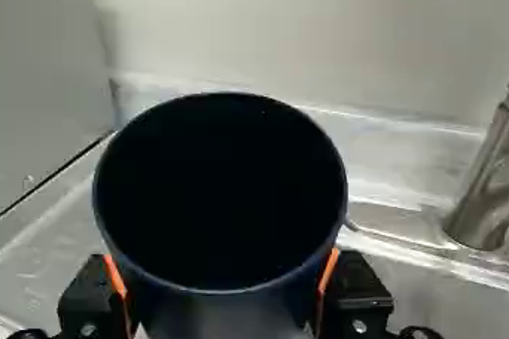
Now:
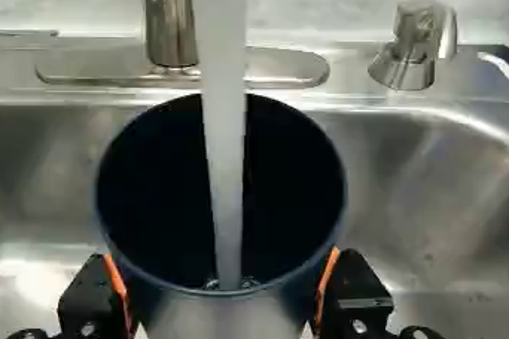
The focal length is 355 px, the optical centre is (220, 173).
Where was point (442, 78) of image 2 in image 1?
out of view
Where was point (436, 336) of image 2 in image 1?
on the gripper
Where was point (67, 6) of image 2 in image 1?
[356, 167]
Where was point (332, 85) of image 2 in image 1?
out of view
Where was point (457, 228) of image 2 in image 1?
out of view
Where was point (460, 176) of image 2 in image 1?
out of view
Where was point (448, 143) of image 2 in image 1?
out of view
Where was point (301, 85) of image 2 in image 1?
out of view
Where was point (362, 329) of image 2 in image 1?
on the gripper
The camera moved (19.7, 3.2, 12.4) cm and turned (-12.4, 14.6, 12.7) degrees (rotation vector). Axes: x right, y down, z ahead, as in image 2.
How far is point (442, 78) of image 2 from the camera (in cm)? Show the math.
Match in image 1: out of view, so can't triangulate
Depth ≈ 30.8 cm
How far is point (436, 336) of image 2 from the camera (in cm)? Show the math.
Match in image 1: it moves with the camera, so can't triangulate
Depth ≈ 11.9 cm
